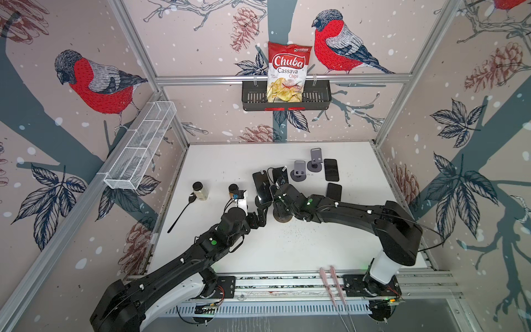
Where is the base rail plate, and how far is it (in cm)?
(341, 292), 71.5 cm
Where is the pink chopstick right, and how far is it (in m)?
(332, 271), 0.795 m
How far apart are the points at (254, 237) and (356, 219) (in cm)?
50.3
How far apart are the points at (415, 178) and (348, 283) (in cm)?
58.0
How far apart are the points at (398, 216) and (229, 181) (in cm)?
78.6
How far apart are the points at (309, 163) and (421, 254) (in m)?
0.624
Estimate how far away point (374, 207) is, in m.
0.510
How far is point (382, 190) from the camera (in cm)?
102.3
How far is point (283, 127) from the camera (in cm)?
120.5
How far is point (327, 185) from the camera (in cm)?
103.7
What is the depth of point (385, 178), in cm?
107.0
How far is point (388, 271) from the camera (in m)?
0.572
